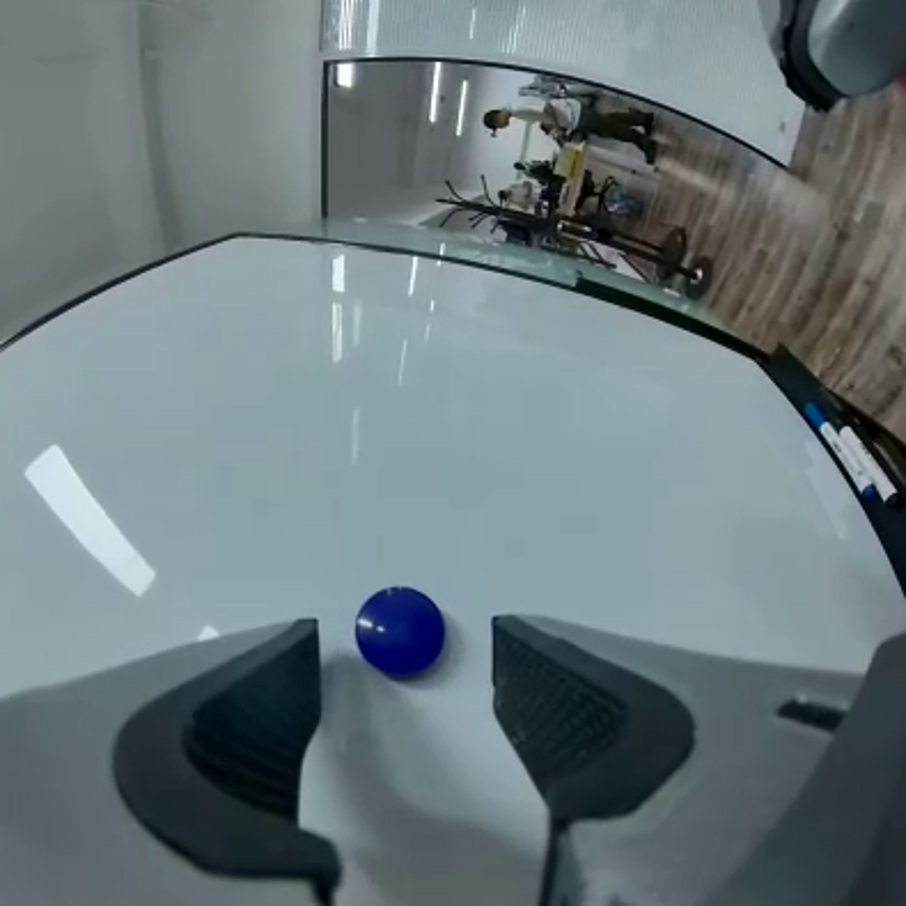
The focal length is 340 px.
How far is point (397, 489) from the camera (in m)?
0.16
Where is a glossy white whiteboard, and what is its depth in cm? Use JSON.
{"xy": [368, 446], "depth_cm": 18.1}
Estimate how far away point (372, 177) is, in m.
1.87
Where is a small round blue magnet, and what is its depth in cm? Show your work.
Location: (400, 634)
Endpoints: (370, 664), (432, 602)
Apparent size = sqrt((432 - 370)^2 + (664 - 602)^2) = 88 px
Actual size: about 2.8 cm
Depth = focal length * actual size / apparent size = 340 * 2.8 / 88 = 10.8 cm
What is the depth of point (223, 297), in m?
0.31
